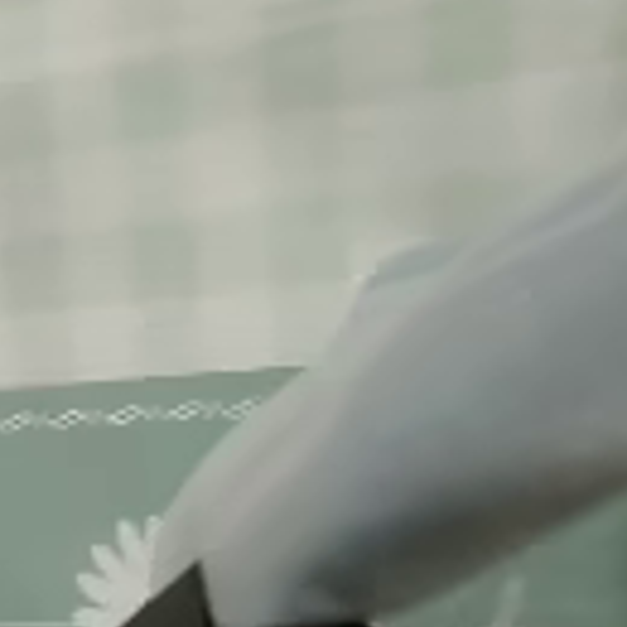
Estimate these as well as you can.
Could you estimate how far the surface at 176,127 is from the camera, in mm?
556 mm.
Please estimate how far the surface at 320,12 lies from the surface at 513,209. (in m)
0.129 m.
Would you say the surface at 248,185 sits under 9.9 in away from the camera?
No.
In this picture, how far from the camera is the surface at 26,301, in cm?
59.3 cm.
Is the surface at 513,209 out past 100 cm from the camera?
No.
